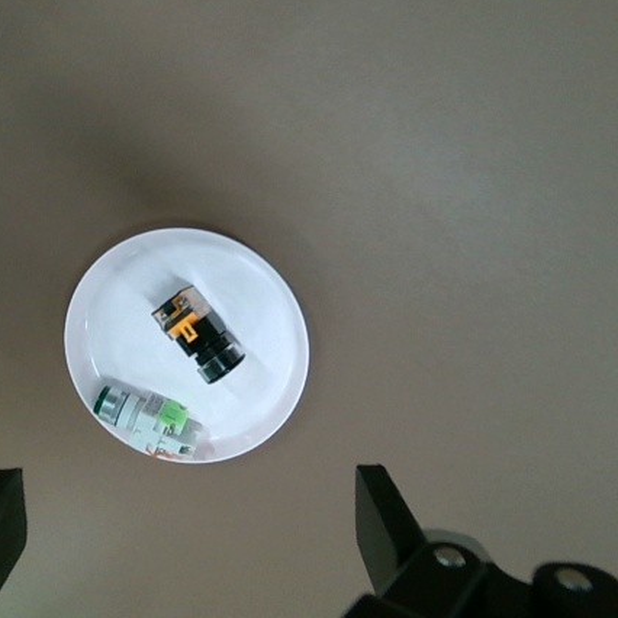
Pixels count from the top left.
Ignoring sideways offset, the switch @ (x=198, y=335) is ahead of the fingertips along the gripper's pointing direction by 23 cm.
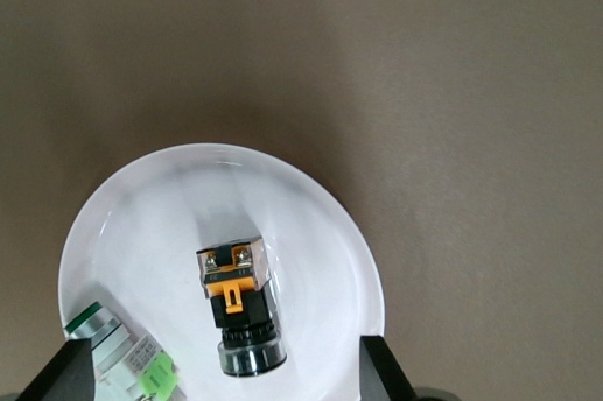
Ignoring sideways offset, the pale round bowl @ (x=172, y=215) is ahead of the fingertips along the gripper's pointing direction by 10 cm.
